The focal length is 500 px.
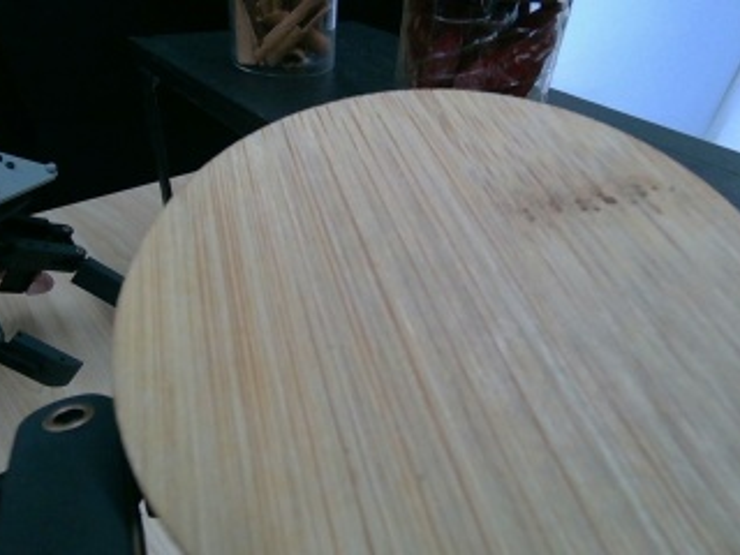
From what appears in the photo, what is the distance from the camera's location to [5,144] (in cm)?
113.1

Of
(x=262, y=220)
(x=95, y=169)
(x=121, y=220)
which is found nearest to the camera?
(x=262, y=220)

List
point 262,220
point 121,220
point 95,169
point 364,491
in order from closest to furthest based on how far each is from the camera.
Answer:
point 364,491 < point 262,220 < point 121,220 < point 95,169

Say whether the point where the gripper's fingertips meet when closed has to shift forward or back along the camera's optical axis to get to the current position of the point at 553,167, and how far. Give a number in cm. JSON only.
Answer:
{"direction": "back", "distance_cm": 2.6}

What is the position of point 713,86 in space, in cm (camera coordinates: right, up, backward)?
(100.4, 55.8, -143.7)

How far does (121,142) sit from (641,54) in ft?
4.999

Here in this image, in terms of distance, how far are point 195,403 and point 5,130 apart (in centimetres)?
135.9

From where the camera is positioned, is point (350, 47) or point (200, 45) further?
point (350, 47)

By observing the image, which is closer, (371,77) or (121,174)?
(371,77)

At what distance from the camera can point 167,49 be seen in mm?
322

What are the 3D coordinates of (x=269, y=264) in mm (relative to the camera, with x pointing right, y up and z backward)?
(-15, 2, -74)

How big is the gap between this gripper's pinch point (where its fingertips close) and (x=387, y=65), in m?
0.272

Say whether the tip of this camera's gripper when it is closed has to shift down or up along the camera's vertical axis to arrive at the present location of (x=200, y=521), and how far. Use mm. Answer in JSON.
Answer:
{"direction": "down", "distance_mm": 17}

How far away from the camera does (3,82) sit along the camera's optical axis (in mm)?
1070

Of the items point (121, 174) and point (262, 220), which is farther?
point (121, 174)

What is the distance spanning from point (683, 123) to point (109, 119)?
5.399ft

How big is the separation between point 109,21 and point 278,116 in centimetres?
116.6

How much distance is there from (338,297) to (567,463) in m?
0.035

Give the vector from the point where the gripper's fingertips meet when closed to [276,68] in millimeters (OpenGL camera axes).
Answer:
(-66, 132, -185)

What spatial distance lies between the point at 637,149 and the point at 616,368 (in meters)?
0.046

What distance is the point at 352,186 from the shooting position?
8.5 cm

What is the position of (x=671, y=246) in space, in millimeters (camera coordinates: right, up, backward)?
(45, 5, -73)

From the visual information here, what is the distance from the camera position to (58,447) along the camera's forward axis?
69mm

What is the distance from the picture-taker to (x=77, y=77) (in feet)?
3.789

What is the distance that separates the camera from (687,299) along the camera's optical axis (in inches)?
2.66

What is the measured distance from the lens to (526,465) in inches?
2.14

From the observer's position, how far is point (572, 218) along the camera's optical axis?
78mm
